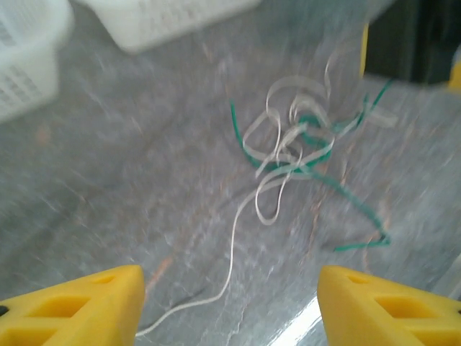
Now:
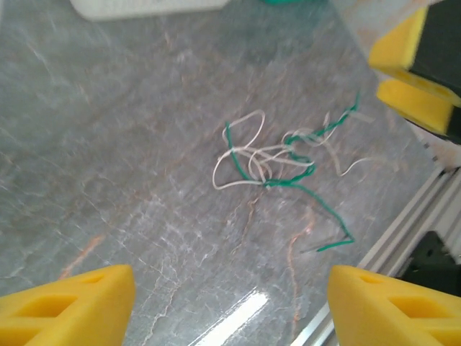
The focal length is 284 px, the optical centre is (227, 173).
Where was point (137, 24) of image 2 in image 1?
[175, 43]
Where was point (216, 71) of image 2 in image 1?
[260, 72]
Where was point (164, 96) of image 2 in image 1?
[210, 111]
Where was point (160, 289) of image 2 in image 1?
[231, 306]
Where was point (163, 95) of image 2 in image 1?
[209, 110]
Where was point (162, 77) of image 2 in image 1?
[206, 91]
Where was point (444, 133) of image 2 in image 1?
out of view
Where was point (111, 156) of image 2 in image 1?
[168, 180]
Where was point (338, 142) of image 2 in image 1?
[410, 123]
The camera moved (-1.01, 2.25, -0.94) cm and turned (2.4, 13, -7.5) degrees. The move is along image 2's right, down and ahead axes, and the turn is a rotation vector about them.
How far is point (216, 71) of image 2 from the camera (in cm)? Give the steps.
Match in image 1: (260, 72)
Lens distortion: small
Corrected for the turn = (260, 72) rotated by (-2.4, -13, 7.5) degrees = (207, 87)
Shift in y = 87 - 71 = 16 px
Pixels from centre = 87 - 173 = -86 px
Depth = (focal length × move down - pixels from centre × move ahead) / shift = (284 × 2.25 - (-86) × (-0.94)) / 16 = (639 - 80.84) / 16 = 558.16 / 16 = 34.9 cm
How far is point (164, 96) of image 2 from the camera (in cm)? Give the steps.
Match in image 1: (210, 111)
Lens distortion: small
Corrected for the turn = (210, 111) rotated by (-2.4, -13, 7.5) degrees = (152, 115)
Shift in y = 115 - 96 = 19 px
Pixels from centre = 115 - 173 = -58 px
Depth = (focal length × move down - pixels from centre × move ahead) / shift = (284 × 2.25 - (-58) × (-0.94)) / 19 = (639 - 54.52) / 19 = 584.48 / 19 = 30.8 cm
